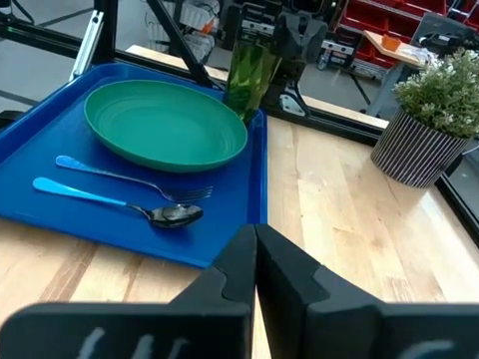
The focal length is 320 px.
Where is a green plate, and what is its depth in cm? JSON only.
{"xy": [161, 123], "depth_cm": 53.2}
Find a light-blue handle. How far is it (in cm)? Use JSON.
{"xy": [45, 184], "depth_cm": 37.3}
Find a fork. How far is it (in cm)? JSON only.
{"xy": [174, 194], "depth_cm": 41.6}
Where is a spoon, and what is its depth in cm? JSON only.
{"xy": [174, 215], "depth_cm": 36.3}
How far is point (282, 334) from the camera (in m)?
0.072
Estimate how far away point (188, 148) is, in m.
0.497
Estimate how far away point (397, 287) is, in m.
0.392
